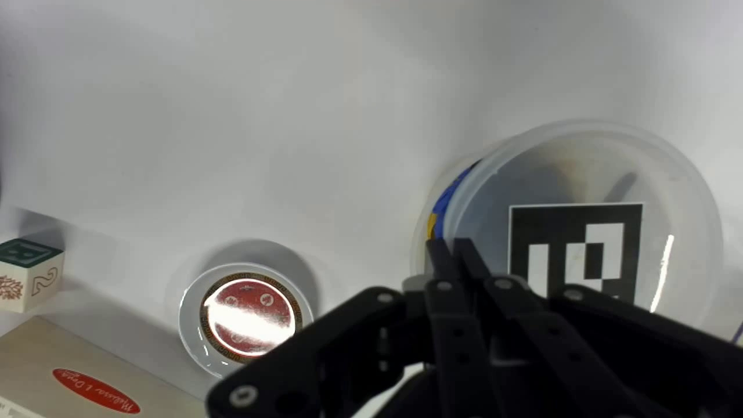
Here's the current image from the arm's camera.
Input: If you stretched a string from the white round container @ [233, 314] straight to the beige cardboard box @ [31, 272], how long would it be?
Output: 115 millimeters.
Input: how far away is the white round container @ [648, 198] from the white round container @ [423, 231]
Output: 125 millimeters.
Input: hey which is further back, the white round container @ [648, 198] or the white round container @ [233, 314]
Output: The white round container @ [233, 314].
